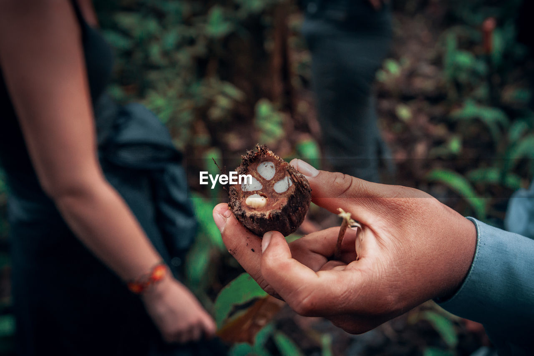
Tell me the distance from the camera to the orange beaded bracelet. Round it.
about 19 inches
